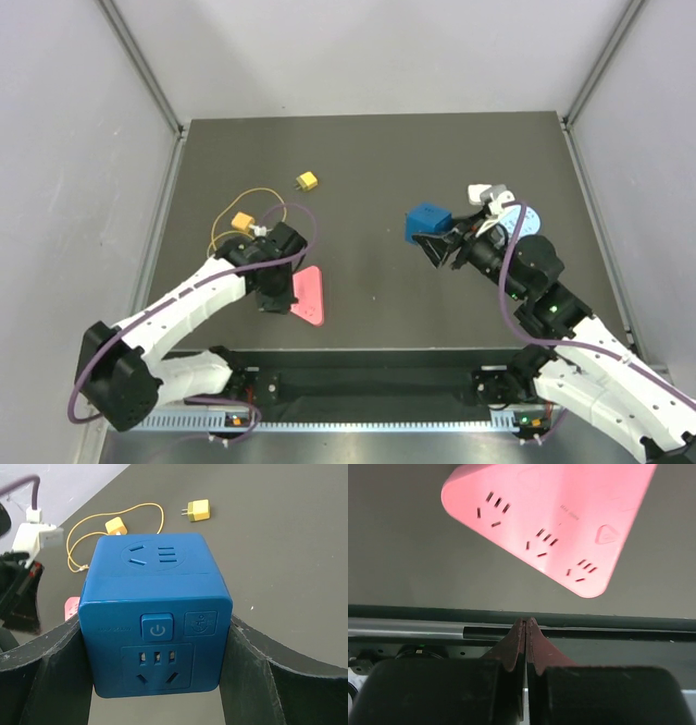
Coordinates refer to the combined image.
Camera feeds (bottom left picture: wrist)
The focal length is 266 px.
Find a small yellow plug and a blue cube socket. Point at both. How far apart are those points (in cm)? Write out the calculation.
Small yellow plug: at (197, 510), depth ≈ 56.4 cm
Blue cube socket: at (155, 611), depth ≈ 9.9 cm
Difference in the image plane ≈ 16.4 cm
Depth difference = 56.4 - 9.9 = 46.5 cm
Distance = √(difference in the image plane² + depth difference²) = √(16.4² + 46.5²) = 49.3 cm
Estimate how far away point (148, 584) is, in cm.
10.4
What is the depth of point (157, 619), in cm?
9.9
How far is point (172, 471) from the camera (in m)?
0.74
